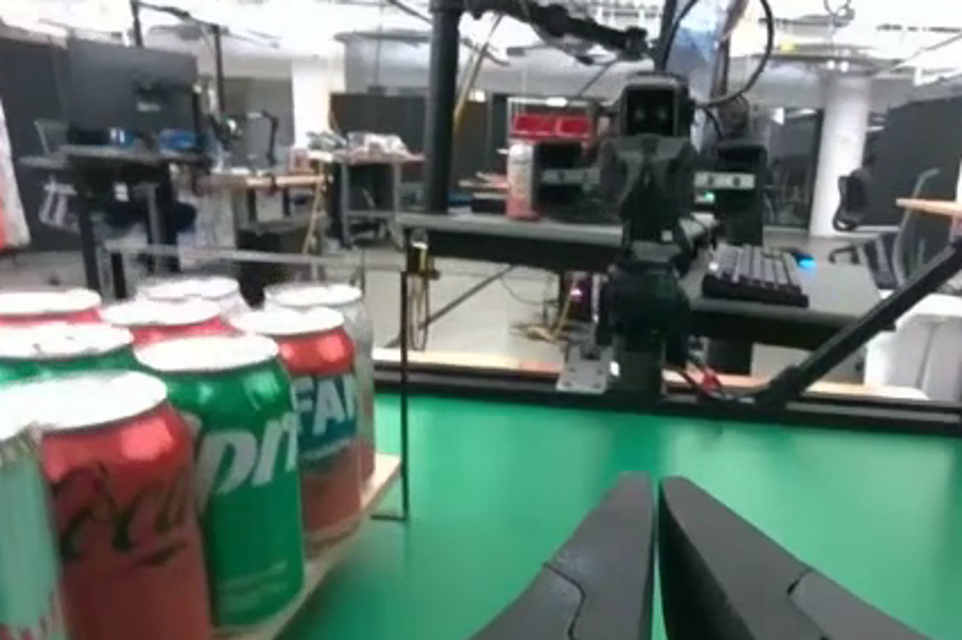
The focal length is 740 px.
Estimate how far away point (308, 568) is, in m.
0.37
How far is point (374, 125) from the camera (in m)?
5.24
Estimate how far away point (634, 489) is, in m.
0.10
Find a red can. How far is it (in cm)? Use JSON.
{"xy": [306, 329], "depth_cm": 35.1}
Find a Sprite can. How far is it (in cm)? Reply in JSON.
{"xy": [26, 351], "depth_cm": 28.0}
